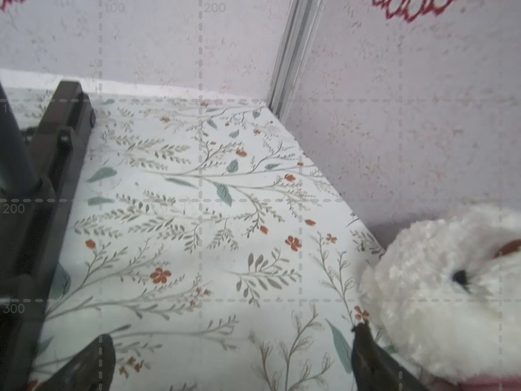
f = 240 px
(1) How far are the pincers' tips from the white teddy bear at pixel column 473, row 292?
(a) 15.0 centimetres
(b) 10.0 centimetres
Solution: a
